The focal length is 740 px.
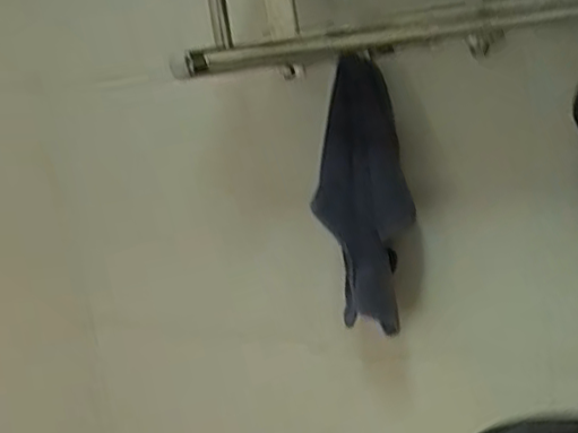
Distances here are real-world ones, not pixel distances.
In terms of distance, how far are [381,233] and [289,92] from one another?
0.177 m

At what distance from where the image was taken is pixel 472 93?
2.022ft

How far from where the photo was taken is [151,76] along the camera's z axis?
73.3cm

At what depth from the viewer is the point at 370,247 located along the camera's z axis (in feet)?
2.043

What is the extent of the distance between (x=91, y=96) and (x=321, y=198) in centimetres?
31.7

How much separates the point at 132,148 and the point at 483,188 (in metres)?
0.413

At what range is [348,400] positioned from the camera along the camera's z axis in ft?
2.537

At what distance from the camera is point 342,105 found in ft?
2.053

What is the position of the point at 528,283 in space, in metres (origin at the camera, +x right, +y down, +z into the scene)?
(0.230, 0.064, 0.694)

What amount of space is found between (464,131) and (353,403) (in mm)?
314

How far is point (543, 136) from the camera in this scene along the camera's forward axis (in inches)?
24.48

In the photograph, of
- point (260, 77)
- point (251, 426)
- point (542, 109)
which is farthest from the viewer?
point (251, 426)

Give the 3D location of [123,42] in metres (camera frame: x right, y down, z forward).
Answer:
(-0.146, -0.156, 0.675)

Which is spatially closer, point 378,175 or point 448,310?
point 378,175

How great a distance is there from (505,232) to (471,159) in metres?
0.078

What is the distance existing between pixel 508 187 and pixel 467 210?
4.3 centimetres

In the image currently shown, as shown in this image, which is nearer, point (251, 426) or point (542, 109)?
point (542, 109)

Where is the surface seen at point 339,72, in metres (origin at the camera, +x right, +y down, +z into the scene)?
(0.043, -0.121, 0.622)

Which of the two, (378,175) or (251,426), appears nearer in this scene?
(378,175)

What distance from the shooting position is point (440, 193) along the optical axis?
659 mm

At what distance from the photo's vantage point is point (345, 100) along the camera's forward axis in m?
0.622

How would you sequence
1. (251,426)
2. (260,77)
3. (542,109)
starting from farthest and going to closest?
(251,426), (260,77), (542,109)

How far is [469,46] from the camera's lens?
583 millimetres
